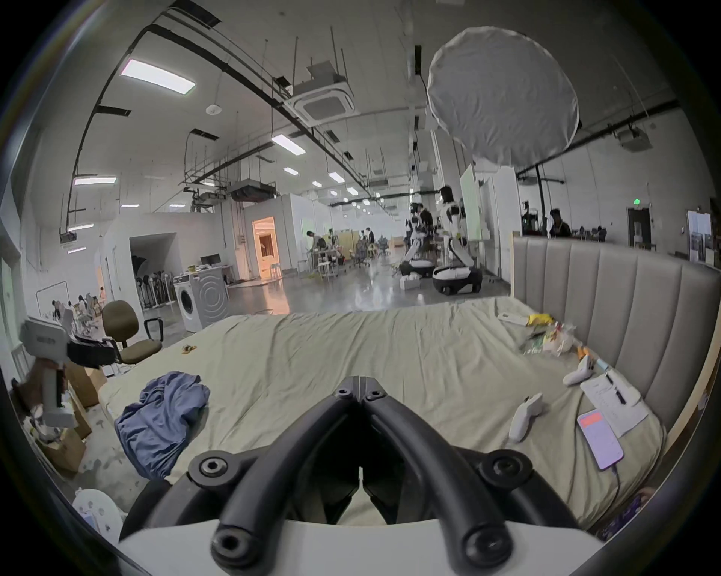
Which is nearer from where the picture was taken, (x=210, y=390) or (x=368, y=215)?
(x=210, y=390)

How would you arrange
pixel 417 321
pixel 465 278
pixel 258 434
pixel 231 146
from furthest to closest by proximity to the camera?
pixel 231 146 → pixel 465 278 → pixel 417 321 → pixel 258 434

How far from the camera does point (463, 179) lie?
3805 mm

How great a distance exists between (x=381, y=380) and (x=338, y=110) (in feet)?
13.196

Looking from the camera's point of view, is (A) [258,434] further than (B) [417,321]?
No

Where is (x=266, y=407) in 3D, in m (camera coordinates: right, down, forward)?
(-0.255, 0.323, 0.481)

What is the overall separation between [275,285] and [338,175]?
4806mm

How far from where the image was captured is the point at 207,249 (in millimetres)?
6610

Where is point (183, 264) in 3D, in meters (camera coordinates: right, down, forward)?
(-6.015, -0.817, 5.579)

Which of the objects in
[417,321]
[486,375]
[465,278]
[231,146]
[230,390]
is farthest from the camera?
[231,146]

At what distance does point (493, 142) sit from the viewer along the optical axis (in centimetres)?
86.3

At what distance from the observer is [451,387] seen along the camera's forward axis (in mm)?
490

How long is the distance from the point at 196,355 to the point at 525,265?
1670 mm

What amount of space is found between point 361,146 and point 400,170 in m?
1.914

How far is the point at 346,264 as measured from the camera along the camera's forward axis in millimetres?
7031

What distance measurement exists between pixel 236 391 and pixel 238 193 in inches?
303.00

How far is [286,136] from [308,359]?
15.749 ft

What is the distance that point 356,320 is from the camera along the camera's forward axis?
1.085 m

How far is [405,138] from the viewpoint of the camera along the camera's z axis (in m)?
6.778

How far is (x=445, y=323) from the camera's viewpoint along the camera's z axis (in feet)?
2.918

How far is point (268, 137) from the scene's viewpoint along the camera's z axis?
214.80 inches

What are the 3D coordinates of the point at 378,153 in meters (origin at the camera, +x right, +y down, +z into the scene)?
(0.699, -5.425, 7.438)

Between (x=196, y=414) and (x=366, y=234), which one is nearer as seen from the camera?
(x=196, y=414)
